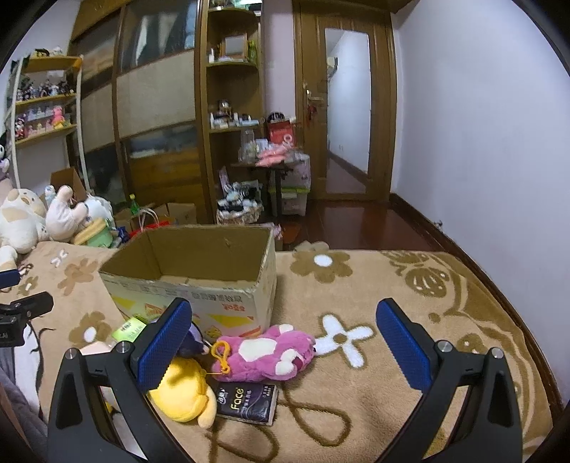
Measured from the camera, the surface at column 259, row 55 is 43.7 inches away.
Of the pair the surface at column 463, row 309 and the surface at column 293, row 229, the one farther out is the surface at column 293, row 229.
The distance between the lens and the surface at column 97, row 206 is 32.4 inches.
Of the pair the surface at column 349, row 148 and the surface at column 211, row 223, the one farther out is the surface at column 349, row 148.
